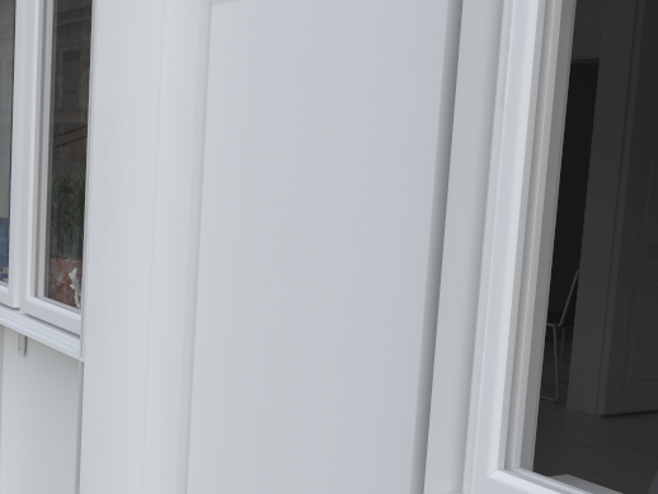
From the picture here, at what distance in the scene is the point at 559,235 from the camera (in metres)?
10.1

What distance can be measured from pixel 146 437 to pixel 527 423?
117cm

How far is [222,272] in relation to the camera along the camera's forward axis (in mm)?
2219

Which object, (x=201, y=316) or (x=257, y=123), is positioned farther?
(x=201, y=316)

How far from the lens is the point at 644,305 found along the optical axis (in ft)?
20.3

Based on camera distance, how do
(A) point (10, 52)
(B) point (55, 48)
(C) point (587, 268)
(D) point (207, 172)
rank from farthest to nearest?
1. (C) point (587, 268)
2. (A) point (10, 52)
3. (B) point (55, 48)
4. (D) point (207, 172)

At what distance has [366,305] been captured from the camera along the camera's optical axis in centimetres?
182

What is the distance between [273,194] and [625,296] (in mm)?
4392

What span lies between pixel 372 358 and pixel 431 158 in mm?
340

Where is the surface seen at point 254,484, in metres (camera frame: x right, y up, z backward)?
(-0.14, -0.45, -2.10)

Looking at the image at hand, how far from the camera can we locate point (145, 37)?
238cm

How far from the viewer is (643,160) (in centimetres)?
607

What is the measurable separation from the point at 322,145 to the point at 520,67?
0.64 m

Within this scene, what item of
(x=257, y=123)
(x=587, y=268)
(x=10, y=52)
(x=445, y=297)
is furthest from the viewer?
(x=587, y=268)

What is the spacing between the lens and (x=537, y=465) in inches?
196

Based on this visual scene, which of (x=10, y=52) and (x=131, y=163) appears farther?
(x=10, y=52)

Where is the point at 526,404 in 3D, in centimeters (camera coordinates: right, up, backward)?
(26, -21, -149)

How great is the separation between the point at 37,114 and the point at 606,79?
162 inches

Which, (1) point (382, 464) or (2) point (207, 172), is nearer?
(1) point (382, 464)

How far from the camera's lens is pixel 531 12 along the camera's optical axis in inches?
52.5

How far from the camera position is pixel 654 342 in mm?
6270

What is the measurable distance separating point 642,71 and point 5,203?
3993mm

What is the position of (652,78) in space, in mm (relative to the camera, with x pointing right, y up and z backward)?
(1701, 884, -6043)
